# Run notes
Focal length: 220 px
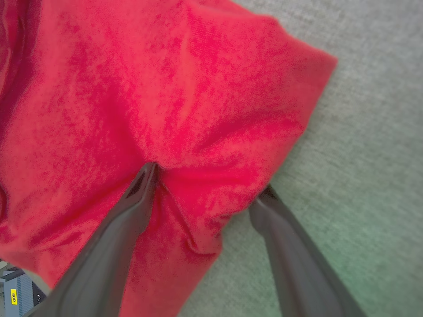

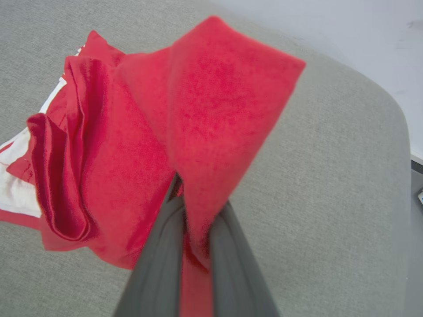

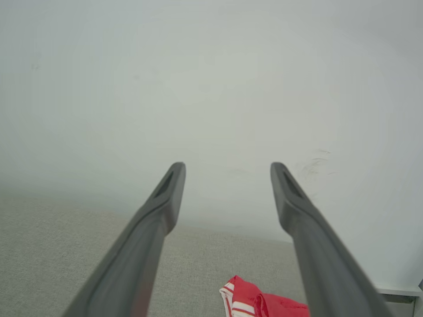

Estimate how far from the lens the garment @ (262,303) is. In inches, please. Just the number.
10.7
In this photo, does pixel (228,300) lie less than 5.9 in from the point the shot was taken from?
nope
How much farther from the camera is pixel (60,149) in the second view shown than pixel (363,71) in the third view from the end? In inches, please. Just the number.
2.3
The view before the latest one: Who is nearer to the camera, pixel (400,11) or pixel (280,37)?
pixel (280,37)
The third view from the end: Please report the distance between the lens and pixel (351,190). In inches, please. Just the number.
2.7
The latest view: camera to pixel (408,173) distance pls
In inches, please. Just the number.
21.5
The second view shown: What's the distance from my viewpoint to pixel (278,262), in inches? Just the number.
8.5
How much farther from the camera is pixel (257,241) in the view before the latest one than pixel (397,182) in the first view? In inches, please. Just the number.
5.9
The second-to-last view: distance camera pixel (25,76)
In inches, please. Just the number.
7.8
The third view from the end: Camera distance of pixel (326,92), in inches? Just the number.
2.7
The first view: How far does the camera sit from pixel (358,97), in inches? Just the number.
2.6
